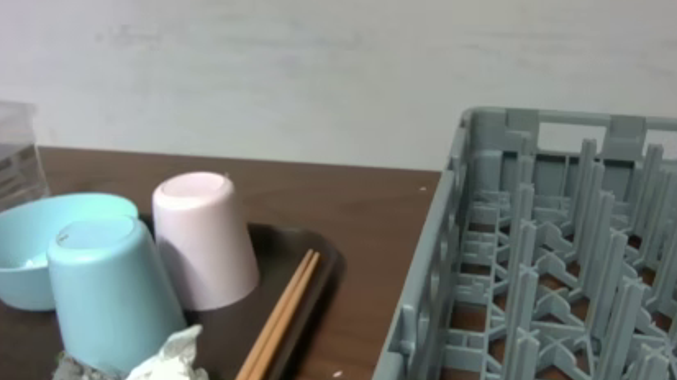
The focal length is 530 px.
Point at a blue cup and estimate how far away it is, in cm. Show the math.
Pixel: (122, 316)
Edge pixels: (58, 315), (164, 270)
Apparent span = √((164 - 58)² + (315 - 270)²) = 115 px
Actual span ≈ 6.8 cm
Distance = focal length × actual span / apparent span = 530 × 6.8 / 115 = 31.3 cm
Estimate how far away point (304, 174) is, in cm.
61.1
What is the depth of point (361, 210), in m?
0.533
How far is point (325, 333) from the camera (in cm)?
37.2
